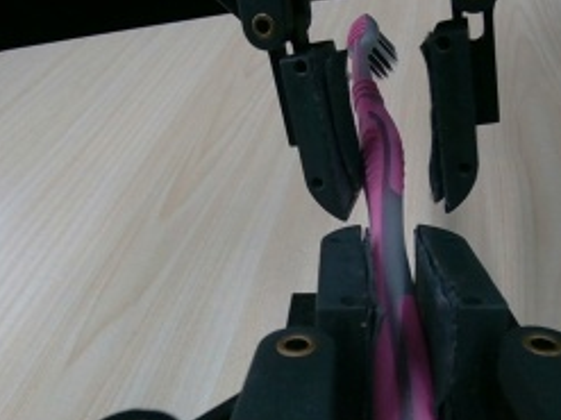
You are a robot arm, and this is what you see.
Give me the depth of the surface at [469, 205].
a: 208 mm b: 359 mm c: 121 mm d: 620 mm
a: 208 mm
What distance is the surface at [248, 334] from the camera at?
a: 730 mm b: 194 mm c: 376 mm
b: 194 mm
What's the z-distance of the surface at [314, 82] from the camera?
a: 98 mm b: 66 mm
a: 98 mm
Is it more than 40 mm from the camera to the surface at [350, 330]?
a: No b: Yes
b: Yes
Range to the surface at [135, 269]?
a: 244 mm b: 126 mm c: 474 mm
a: 244 mm
